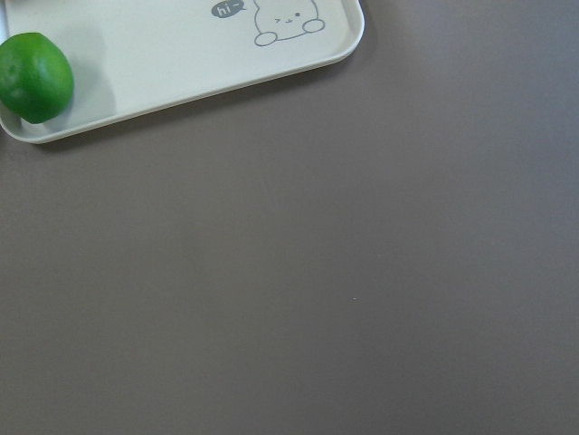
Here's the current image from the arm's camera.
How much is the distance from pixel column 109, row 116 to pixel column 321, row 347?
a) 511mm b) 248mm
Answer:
b
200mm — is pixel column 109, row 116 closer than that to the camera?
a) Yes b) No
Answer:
b
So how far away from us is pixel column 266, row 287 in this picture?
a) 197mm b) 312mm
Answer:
b
